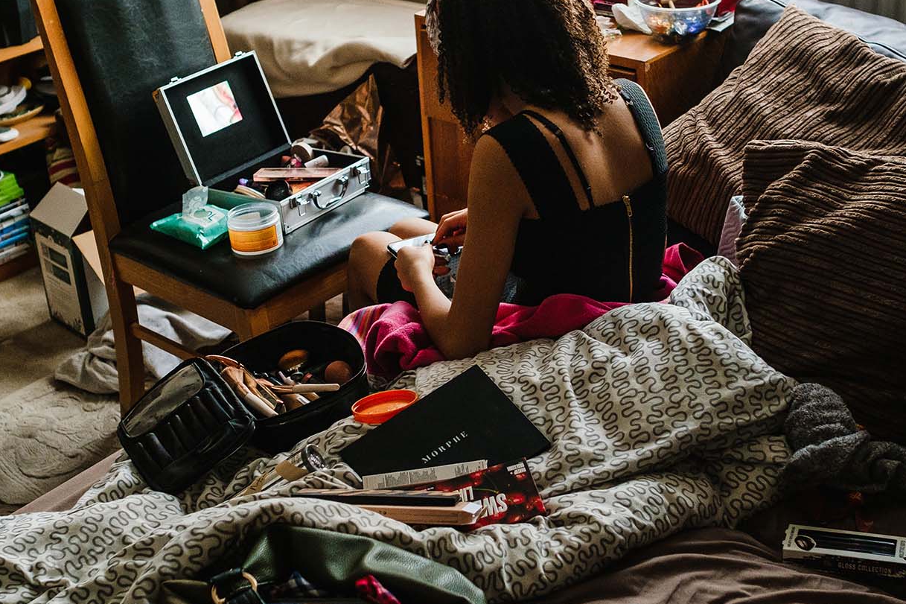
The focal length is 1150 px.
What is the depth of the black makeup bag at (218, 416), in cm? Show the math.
Edges: (124, 451), (363, 352)
Actual size ~ 36.7 cm
Apparent size = sqrt((363 - 124)**2 + (451 - 352)**2) = 259 px
Depth = focal length * actual size / apparent size = 1150 * 36.7 / 259 = 163.0 cm
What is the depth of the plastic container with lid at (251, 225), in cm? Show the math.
Edges: (227, 230), (282, 230)
Actual size ~ 10.6 cm
Apparent size = 282 - 227 = 55 px
Depth = focal length * actual size / apparent size = 1150 * 10.6 / 55 = 221.6 cm
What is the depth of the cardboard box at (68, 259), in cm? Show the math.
Edges: (54, 184), (85, 336)
Actual size ~ 39.1 cm
Apparent size = sqrt((85 - 54)**2 + (336 - 184)**2) = 155 px
Depth = focal length * actual size / apparent size = 1150 * 39.1 / 155 = 290.1 cm
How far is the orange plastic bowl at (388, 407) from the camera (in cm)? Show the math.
Edges: (354, 420), (413, 390)
Actual size ~ 9.6 cm
Apparent size = sqrt((413 - 354)**2 + (420 - 390)**2) = 66 px
Depth = focal length * actual size / apparent size = 1150 * 9.6 / 66 = 167.3 cm
